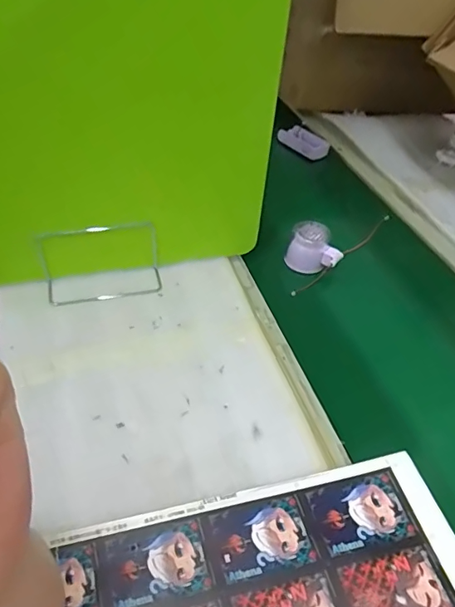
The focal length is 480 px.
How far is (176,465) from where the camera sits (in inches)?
17.67

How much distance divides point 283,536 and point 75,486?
0.196m

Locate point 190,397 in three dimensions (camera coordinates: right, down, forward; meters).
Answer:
(-0.040, 0.102, 0.506)

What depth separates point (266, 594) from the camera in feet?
1.218

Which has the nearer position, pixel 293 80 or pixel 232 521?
pixel 232 521

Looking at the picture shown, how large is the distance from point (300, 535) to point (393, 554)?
0.077 m

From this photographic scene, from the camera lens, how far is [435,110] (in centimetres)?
124.3

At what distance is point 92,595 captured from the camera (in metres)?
0.356

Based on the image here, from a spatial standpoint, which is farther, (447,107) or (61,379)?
(447,107)

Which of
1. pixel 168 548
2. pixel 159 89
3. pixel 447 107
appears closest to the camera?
pixel 168 548

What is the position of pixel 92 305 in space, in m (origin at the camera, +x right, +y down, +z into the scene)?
(-0.176, 0.003, 0.611)

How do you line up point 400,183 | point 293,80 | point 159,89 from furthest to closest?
point 293,80, point 400,183, point 159,89

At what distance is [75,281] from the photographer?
0.636 metres

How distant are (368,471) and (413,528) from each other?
0.060 meters

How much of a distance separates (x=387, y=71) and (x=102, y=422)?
993mm

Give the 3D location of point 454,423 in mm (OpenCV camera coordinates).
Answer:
(486, 263, 1056)

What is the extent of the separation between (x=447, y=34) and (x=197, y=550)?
1.015 metres

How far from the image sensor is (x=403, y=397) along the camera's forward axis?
1089mm

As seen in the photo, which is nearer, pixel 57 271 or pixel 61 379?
pixel 61 379

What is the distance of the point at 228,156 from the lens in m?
0.660

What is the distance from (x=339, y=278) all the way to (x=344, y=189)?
0.584ft

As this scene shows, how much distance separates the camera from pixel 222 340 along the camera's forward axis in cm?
57.2

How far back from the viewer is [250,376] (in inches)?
21.31
